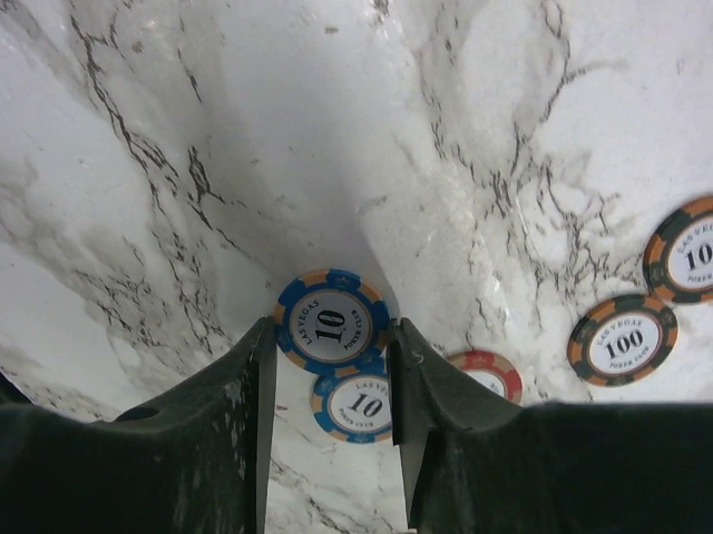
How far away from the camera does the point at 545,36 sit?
11.9 cm

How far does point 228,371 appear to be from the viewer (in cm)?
9.7

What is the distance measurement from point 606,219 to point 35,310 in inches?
7.56

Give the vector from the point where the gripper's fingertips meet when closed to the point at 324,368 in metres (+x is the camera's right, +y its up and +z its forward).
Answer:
(-0.007, -0.016, 0.006)

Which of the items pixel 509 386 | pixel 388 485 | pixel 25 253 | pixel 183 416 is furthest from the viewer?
pixel 388 485

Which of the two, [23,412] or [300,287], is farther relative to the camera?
[300,287]

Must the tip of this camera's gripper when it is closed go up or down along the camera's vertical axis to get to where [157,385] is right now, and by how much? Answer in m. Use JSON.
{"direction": "down", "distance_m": 0.023}

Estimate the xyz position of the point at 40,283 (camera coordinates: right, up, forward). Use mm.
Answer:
(-104, -4, 140)

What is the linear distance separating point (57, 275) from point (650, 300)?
20.2 centimetres

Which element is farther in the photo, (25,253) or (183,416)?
(25,253)

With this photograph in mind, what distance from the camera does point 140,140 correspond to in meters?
0.12

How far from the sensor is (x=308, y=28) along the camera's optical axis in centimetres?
11.5

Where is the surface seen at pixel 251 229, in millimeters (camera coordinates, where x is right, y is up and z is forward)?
(-34, 13, 137)

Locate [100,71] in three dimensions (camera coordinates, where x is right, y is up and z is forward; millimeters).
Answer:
(-70, 53, 116)

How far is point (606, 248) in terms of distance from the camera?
14.7cm

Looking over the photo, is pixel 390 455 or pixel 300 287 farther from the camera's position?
pixel 390 455

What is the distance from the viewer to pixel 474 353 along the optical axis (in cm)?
16.0

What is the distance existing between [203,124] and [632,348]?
6.64 inches

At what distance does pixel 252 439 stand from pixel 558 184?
115 millimetres

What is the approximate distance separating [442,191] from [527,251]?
3.7cm

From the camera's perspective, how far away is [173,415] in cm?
6.9

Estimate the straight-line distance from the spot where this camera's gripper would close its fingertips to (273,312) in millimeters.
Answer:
24

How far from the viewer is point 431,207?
5.40 inches

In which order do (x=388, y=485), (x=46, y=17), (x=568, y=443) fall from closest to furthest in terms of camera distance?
(x=568, y=443), (x=46, y=17), (x=388, y=485)

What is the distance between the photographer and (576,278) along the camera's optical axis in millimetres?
151

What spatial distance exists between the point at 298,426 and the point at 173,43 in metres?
0.14

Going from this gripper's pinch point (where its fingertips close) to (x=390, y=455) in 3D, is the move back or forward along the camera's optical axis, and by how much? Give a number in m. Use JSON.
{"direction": "forward", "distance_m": 0.032}
